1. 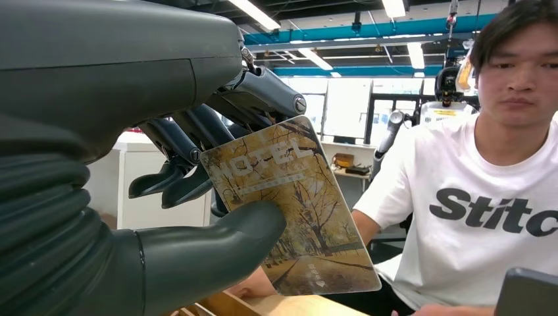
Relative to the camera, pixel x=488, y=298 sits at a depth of 24 in.
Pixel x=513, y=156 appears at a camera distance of 23 in.
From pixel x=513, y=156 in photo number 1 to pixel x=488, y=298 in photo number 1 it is 12 in.
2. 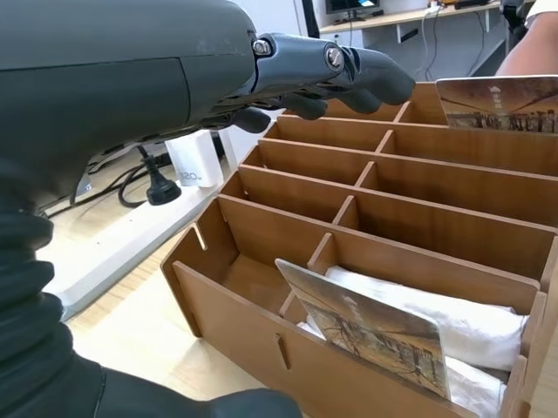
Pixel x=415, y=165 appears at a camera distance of 8 in.
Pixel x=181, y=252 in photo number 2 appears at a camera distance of 10 in.
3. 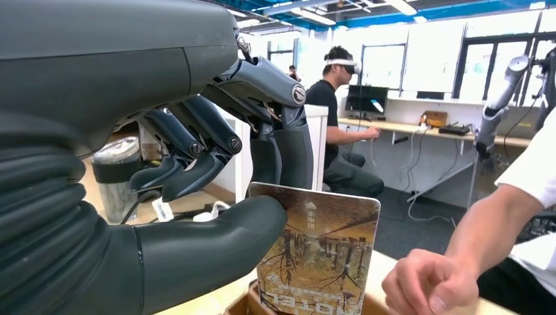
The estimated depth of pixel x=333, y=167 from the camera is 70 in.
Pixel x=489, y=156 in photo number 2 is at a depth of 7 in.
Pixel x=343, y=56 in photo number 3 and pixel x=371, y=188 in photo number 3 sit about 34 in from each other.
